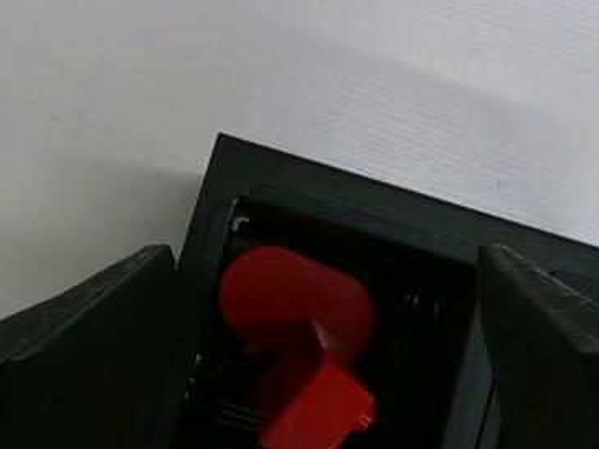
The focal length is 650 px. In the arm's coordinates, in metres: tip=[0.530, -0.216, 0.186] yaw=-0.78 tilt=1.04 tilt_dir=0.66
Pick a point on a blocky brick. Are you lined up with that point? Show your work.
Blocky brick: at (317, 420)
Spot straight below the gripper: (280, 266)
Gap right in the picture ≈ 0.006 m
Gap up in the picture ≈ -0.045 m
Picture right, in the arm's axes = (cos(yaw), sin(yaw)) = (cos(-0.78), sin(-0.78)) = (0.711, -0.703)
Picture up, in the arm's axes = (-sin(yaw), cos(yaw)) = (0.703, 0.711)
Move = gap right × picture right + gap up × picture up = 0.006 × (0.711, -0.703) + (-0.045) × (0.703, 0.711) = (-0.027, -0.036) m
New position = tip + move = (0.530, -0.216) + (-0.027, -0.036) = (0.503, -0.252) m
Length of the move = √((-0.027)² + (-0.036)²) = 0.045 m
Lined up (within 0.02 m)? 0.045 ≥ 0.02, so no
